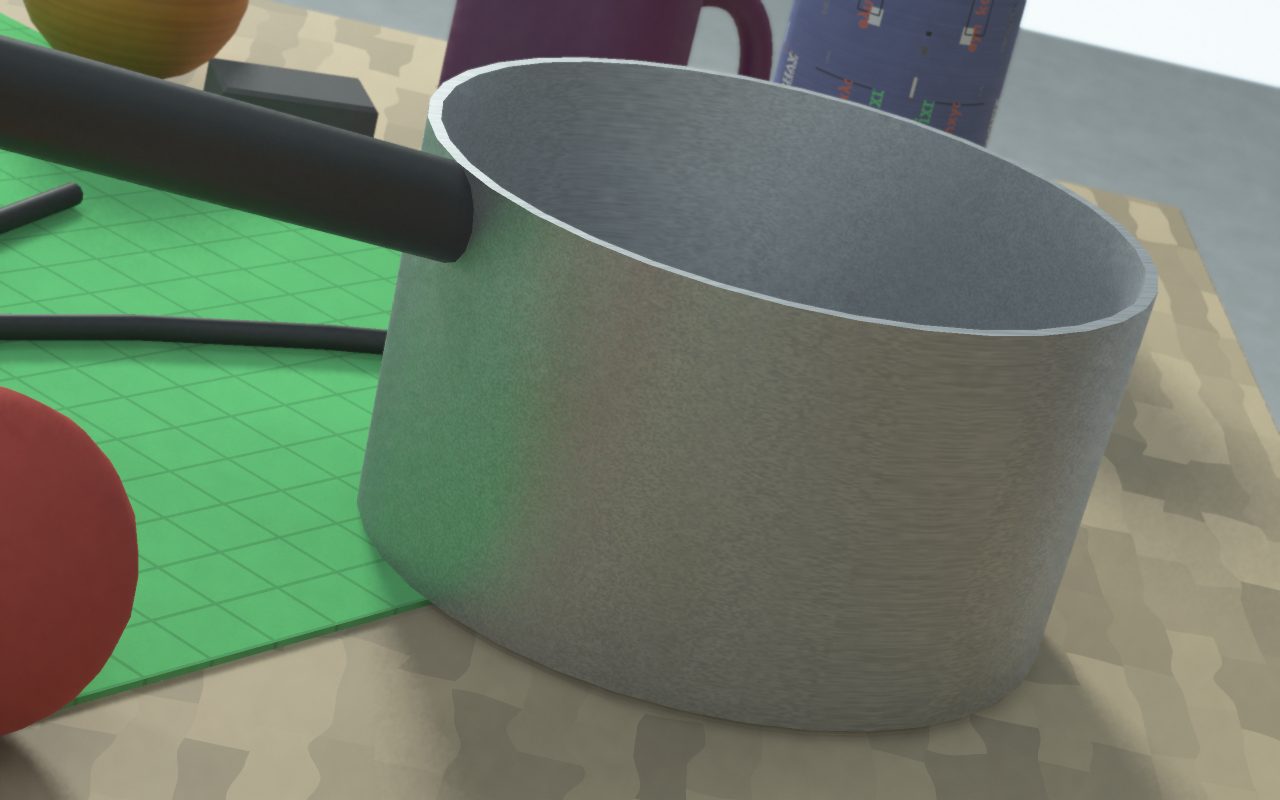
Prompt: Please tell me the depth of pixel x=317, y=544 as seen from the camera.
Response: 28.9 inches.

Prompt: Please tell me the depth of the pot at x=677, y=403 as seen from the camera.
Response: 26.5 inches.

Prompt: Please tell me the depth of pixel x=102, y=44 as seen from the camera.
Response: 38.9 inches.

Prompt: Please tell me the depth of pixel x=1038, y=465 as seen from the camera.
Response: 27.6 inches.

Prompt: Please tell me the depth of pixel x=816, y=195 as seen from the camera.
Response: 32.5 inches.

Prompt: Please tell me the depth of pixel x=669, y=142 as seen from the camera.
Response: 32.2 inches.

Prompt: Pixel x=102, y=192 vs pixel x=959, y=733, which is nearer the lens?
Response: Pixel x=959, y=733.

